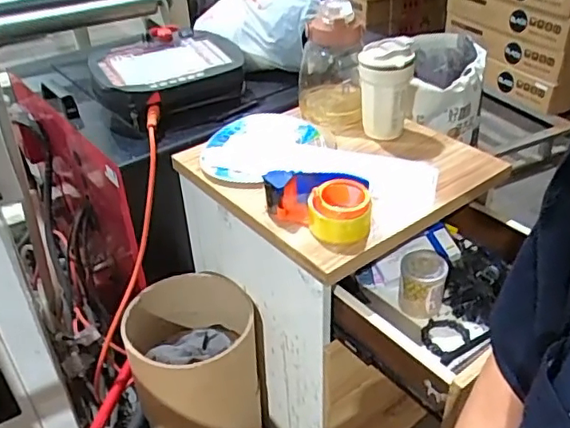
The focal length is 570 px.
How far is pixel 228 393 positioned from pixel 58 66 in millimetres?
849

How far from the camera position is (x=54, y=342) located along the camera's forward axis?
3.843 ft

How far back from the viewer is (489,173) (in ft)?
2.979

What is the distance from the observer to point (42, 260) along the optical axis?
121.4cm

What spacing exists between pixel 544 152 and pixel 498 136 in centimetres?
17.8

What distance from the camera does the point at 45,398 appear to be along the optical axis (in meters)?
0.908

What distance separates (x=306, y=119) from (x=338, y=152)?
5.80 inches

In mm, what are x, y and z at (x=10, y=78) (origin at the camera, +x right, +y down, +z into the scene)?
(-646, -319, 1347)

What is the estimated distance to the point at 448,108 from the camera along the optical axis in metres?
1.104

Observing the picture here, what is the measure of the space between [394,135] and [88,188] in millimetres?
676

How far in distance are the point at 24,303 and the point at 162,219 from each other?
0.329 metres

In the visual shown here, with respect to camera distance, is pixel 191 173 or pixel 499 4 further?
pixel 499 4

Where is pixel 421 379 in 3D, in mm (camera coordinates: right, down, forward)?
(172, 208, 716)

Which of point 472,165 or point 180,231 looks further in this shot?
point 180,231

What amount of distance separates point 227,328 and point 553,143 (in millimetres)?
1525

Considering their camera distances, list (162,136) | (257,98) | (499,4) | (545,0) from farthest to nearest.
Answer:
(499,4), (545,0), (257,98), (162,136)

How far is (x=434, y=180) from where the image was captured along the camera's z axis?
3.043 ft

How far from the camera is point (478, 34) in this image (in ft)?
8.144

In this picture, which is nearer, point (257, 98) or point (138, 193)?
point (138, 193)

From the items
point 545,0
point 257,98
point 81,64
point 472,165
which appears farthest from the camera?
point 545,0

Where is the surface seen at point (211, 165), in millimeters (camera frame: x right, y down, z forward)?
(-121, -79, 935)

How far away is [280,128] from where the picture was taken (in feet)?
3.443

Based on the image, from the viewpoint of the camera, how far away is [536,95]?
2202mm
